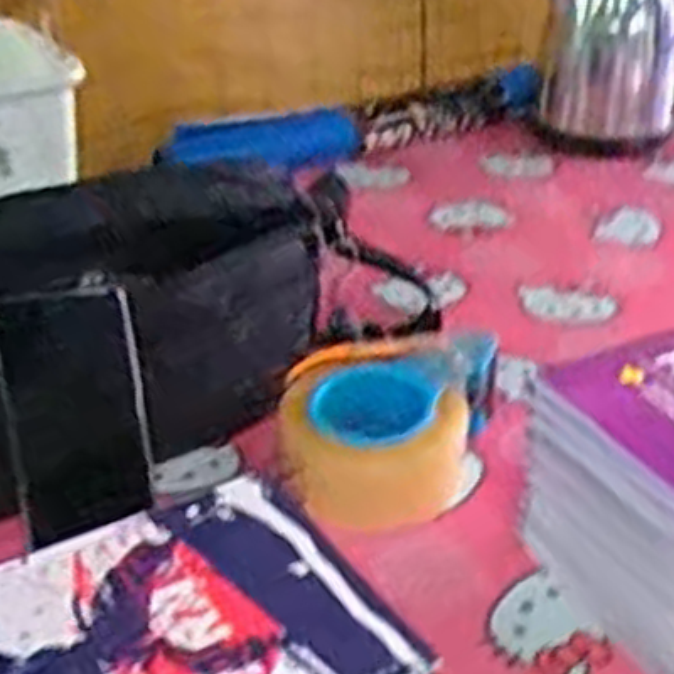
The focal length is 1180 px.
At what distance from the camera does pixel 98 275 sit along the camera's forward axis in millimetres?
711

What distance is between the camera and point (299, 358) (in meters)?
0.810

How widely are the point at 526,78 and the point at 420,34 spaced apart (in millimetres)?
201

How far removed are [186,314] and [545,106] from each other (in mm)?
682

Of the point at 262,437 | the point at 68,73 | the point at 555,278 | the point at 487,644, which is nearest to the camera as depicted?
the point at 487,644

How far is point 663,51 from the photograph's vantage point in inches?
50.68

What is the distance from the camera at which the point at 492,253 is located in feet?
3.569

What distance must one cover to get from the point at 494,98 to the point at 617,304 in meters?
0.406

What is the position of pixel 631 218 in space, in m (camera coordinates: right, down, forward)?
(0.279, -0.113, 1.116)

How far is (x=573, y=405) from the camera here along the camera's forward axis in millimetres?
669

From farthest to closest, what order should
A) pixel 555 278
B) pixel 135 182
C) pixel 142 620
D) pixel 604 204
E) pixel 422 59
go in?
pixel 422 59, pixel 604 204, pixel 555 278, pixel 135 182, pixel 142 620

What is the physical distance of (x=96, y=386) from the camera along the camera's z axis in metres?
0.779

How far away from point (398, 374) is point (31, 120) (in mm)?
359

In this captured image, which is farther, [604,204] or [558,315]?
[604,204]

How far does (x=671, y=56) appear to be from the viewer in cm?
129.4

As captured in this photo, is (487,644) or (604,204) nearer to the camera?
(487,644)

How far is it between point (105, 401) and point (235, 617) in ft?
1.077

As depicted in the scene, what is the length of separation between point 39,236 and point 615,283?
1.774ft

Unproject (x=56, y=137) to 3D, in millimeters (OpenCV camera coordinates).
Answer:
(-218, -155, 946)

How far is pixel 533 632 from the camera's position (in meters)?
0.648

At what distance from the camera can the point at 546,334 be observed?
38.96 inches

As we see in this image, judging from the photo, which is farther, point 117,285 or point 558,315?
point 558,315

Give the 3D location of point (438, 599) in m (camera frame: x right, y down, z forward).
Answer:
(0.059, 0.152, 0.676)
